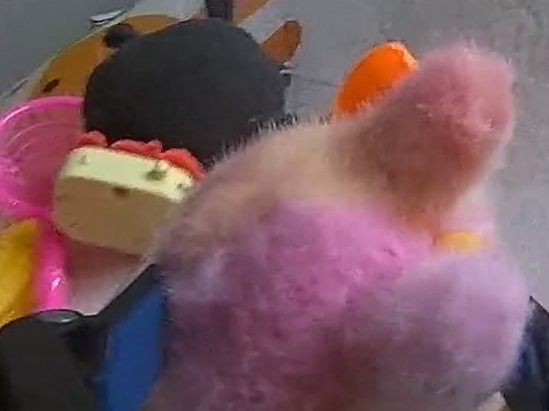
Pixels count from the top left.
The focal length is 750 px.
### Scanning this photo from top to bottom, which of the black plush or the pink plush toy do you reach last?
the pink plush toy

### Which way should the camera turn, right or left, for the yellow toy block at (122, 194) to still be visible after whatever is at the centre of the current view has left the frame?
left

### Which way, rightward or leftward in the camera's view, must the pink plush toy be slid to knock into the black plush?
leftward

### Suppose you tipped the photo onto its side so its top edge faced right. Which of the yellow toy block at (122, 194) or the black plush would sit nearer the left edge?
the yellow toy block

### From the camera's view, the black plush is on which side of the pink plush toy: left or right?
left

